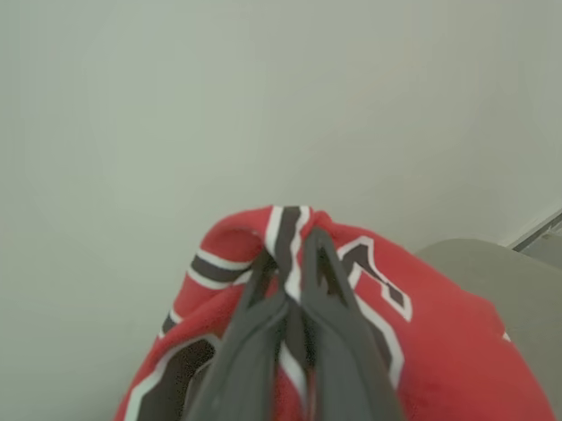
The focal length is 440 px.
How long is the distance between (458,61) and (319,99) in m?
0.305

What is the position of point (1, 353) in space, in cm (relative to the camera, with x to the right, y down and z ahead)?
(-26.7, 13.7, 40.6)

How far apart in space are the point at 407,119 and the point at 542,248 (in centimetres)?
81.1

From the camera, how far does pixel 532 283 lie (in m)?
0.561

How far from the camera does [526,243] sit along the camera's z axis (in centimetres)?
113.9

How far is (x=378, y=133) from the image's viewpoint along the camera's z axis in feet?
2.102

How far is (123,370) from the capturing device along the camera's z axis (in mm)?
495

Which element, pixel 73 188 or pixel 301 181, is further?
pixel 301 181

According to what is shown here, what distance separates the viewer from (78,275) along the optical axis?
1.414ft

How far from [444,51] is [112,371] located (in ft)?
2.137

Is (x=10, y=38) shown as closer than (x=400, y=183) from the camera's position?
Yes

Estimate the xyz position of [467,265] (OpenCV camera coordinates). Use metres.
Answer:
(0.270, 0.080, 0.610)

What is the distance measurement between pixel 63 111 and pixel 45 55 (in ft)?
0.151

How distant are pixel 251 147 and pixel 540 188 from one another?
2.943 ft

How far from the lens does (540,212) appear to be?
1.125 m

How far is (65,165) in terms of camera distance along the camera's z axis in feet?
1.293

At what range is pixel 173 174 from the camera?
1.520ft

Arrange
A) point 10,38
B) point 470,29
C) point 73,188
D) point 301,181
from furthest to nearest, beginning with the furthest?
point 470,29
point 301,181
point 73,188
point 10,38

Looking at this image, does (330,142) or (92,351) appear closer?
(92,351)

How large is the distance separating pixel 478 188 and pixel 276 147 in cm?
53.4

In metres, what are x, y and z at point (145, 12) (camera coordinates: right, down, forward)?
(-0.122, -0.179, 0.398)

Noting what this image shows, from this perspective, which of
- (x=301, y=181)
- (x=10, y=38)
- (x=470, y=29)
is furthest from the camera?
(x=470, y=29)

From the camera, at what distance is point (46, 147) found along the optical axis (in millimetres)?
380
